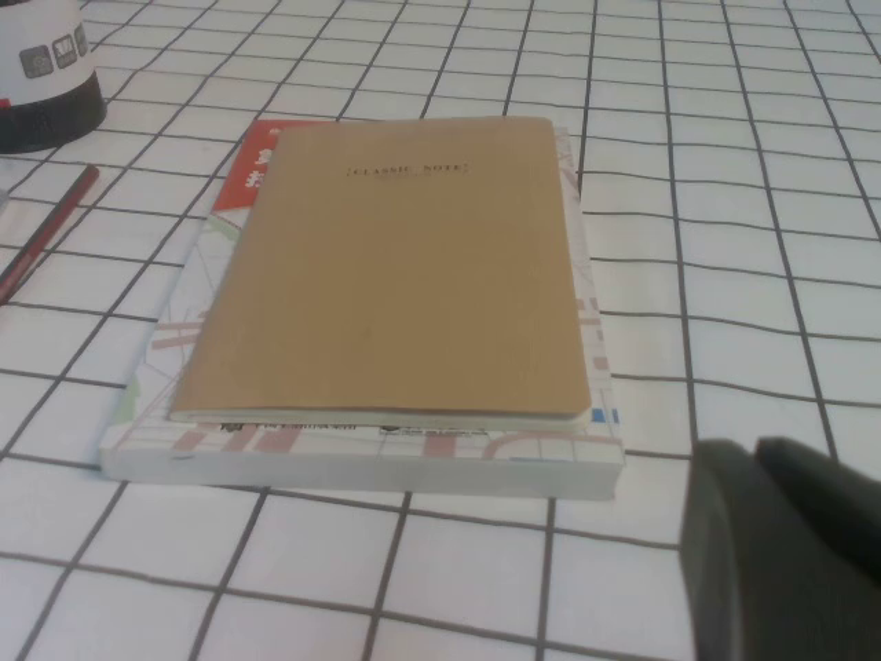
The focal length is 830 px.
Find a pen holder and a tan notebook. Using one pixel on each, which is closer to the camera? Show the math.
Pen holder: at (50, 92), depth ≈ 46.9 cm
Tan notebook: at (395, 289), depth ≈ 33.2 cm
Comparison: 33.2 < 46.9
Answer: tan notebook
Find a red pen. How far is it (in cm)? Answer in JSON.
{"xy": [59, 214], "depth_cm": 41.8}
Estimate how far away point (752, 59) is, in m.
0.58
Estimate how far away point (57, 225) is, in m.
0.41
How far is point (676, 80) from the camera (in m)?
0.55
